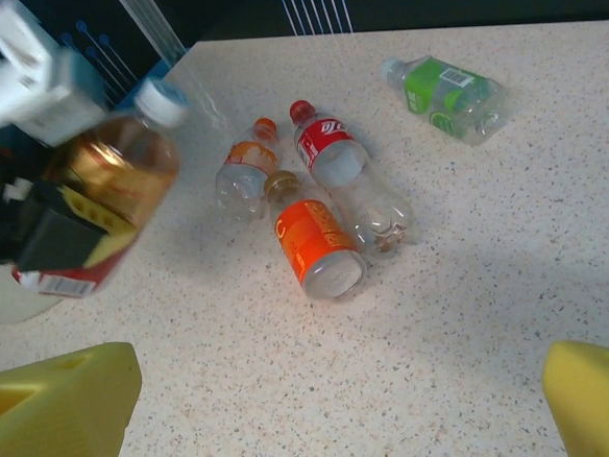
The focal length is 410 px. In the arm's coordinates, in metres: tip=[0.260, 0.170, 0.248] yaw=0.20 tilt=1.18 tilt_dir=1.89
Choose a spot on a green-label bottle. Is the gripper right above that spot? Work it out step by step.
Green-label bottle: pixel (452, 93)
Where the gripper would land: below the image
Gap right in the image ≈ 0.069 m
Gap up in the image ≈ 0.322 m
Image right, in the arm's axes = (cos(yaw), sin(yaw)) = (cos(0.20), sin(0.20)) = (0.980, 0.199)
Image up, in the arm's axes = (-sin(yaw), cos(yaw)) = (-0.199, 0.980)
Move = gap right × image right + gap up × image up = 0.069 × (0.980, 0.199) + 0.322 × (-0.199, 0.980) = (0.004, 0.329) m
New position = tip + move = (0.260, 0.170) + (0.004, 0.329) = (0.264, 0.499) m
Length of the move = √(0.004² + 0.329²) = 0.329 m
Lined up (within 0.02 m)? 0.329 ≥ 0.02, so no
